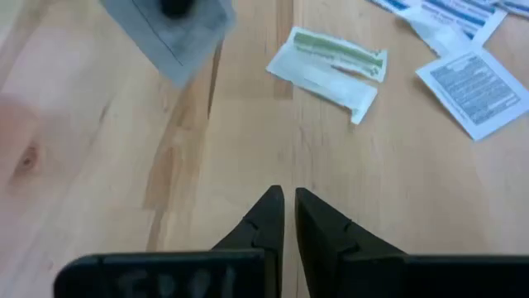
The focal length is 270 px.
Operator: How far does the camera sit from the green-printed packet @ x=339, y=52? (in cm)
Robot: Roughly 16.0 centimeters
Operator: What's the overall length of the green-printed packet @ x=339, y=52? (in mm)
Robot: Roughly 61 millimeters
